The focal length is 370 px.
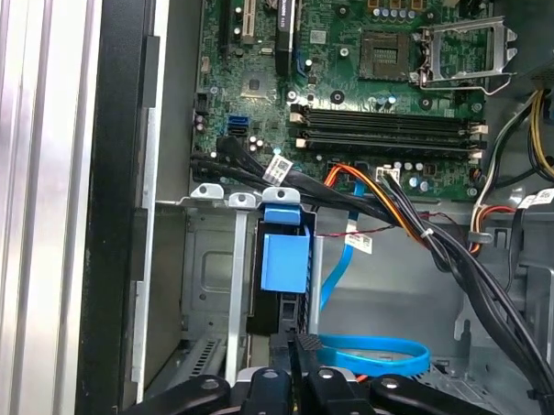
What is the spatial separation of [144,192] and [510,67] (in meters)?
0.293

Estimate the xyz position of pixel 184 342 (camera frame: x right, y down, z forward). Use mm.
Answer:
(-82, 120, 319)

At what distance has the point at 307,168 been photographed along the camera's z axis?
309 millimetres

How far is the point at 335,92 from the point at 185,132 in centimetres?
12.9

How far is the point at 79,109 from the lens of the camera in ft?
1.086

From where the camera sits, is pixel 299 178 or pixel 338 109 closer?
pixel 299 178

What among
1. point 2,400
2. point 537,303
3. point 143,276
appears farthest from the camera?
point 2,400

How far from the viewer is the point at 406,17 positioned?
0.310 meters

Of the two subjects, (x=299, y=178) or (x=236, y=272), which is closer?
(x=236, y=272)

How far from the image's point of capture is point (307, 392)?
0.358 feet

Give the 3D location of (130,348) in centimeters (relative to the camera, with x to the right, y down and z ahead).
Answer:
(-6.4, 6.2, 15.6)

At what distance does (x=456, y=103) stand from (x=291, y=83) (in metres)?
0.141

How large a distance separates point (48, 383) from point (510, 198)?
0.446 metres

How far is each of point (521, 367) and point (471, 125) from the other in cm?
18.2

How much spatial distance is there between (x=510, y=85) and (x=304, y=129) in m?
0.168

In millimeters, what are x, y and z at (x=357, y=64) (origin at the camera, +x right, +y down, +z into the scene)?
(68, -122, 310)

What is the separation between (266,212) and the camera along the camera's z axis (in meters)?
0.164

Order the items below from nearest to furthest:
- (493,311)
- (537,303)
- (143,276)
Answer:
(143,276), (493,311), (537,303)

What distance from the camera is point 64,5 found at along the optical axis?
0.333 meters

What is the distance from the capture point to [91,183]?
0.152m

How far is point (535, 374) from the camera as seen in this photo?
0.642 ft

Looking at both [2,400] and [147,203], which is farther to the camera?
[2,400]

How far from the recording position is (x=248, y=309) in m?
0.173
